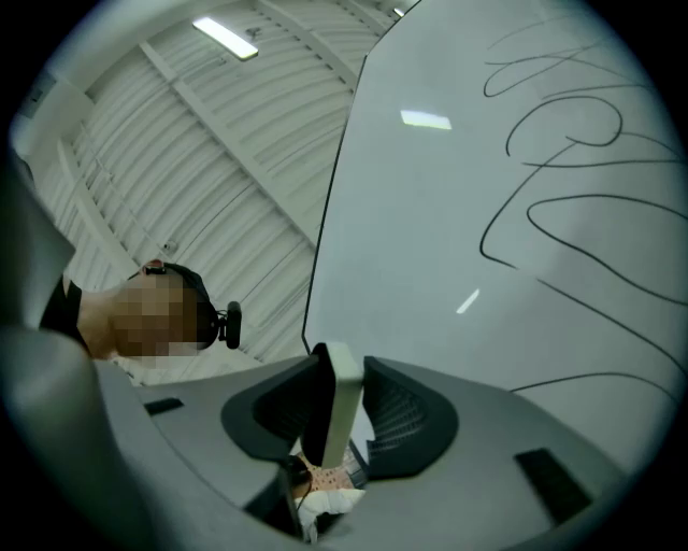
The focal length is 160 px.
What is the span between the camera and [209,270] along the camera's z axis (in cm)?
132.6

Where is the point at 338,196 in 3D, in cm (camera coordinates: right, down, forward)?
(-0.9, -19.1, 38.5)

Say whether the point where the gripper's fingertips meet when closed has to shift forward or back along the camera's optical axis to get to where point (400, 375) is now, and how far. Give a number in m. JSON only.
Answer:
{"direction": "back", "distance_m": 0.033}

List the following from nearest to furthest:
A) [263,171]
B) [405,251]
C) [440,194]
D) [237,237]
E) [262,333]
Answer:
[440,194]
[405,251]
[263,171]
[237,237]
[262,333]

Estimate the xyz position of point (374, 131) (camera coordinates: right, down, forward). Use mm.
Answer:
(66, -281, 260)

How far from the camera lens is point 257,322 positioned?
164.5 centimetres

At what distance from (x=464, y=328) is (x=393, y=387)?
8.2 centimetres

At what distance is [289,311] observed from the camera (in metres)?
1.776

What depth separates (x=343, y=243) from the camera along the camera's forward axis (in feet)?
1.063

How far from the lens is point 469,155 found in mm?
107

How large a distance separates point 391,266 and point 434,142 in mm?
158

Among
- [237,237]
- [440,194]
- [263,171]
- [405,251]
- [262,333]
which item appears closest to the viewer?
[440,194]

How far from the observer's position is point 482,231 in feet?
0.334

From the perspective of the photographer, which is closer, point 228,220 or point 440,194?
point 440,194

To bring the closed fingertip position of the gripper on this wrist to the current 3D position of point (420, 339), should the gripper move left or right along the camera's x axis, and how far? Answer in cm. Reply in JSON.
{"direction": "right", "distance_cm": 8.4}

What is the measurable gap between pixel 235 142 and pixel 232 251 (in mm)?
1000

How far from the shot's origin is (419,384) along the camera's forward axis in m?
0.062

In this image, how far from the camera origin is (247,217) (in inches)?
54.64

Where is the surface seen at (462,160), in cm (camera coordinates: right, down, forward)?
(11.5, -10.6, 11.4)

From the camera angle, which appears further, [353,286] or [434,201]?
[353,286]

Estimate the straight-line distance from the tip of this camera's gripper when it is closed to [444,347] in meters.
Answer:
0.097

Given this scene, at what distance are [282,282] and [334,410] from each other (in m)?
1.710

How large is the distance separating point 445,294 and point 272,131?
1.993 m

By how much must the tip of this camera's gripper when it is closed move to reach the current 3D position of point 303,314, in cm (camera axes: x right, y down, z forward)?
(-44.4, 44.8, 174.4)

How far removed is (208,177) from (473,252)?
75.02 inches

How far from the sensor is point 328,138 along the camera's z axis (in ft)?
4.930

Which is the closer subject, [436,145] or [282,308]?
[436,145]
